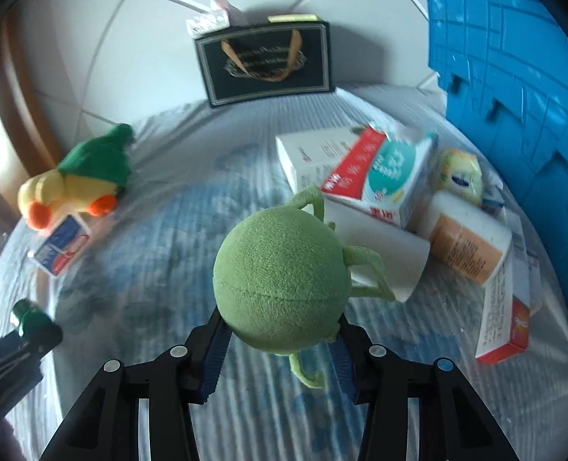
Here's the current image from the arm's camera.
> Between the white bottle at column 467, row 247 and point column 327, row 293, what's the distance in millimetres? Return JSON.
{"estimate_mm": 126}
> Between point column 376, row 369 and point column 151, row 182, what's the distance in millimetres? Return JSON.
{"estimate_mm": 334}
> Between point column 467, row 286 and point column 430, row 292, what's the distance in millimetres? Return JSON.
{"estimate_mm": 40}
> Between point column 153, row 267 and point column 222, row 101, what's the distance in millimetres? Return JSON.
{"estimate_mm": 416}
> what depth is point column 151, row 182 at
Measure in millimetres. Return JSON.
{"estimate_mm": 291}
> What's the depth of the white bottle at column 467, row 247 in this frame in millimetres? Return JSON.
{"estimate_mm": 131}
